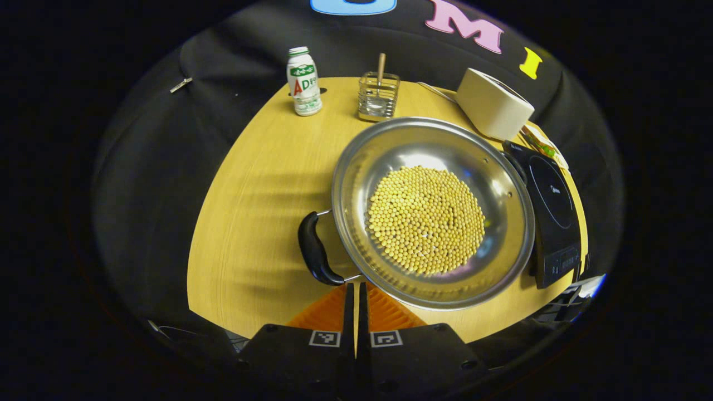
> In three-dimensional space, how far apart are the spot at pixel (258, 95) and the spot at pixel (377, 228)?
75.5 centimetres
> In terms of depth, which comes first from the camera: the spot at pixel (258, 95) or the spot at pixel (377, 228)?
The spot at pixel (377, 228)
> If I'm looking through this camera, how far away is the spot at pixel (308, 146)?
30.8 centimetres
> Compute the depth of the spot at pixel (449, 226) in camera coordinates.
22.2 centimetres
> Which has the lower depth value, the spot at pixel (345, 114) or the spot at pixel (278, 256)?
The spot at pixel (278, 256)
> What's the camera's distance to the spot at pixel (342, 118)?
35.2 centimetres
